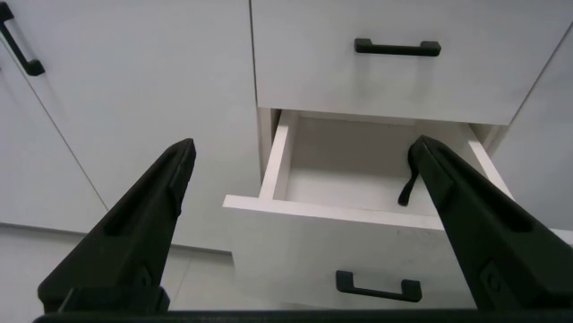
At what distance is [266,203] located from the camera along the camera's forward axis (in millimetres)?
314

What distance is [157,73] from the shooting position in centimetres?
42.1

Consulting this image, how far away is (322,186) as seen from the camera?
0.548 meters

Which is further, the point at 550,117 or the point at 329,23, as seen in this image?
the point at 550,117

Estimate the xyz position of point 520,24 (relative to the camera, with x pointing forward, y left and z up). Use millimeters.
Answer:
(334, -268, 163)

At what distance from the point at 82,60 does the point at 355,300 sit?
0.519 meters

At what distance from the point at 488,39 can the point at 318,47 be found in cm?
20.2

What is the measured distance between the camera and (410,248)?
31.5 centimetres

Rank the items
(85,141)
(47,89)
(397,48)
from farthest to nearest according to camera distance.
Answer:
(85,141) > (47,89) > (397,48)

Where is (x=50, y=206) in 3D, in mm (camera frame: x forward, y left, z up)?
(672, 545, -91)

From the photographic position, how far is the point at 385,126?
664mm

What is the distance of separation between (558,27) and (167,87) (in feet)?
1.630

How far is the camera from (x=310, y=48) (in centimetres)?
37.5

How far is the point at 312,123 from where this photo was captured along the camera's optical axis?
0.662m

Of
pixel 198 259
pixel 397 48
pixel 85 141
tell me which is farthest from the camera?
pixel 198 259

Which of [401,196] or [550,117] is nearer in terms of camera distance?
[550,117]

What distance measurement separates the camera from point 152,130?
19.29 inches

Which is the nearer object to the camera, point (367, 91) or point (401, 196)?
point (367, 91)

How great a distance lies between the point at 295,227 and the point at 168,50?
0.293 m

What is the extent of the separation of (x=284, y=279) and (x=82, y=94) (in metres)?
0.422

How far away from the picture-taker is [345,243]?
12.83 inches

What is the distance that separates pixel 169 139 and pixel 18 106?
10.32 inches

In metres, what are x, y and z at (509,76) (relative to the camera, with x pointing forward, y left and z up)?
(0.373, -0.285, 0.116)
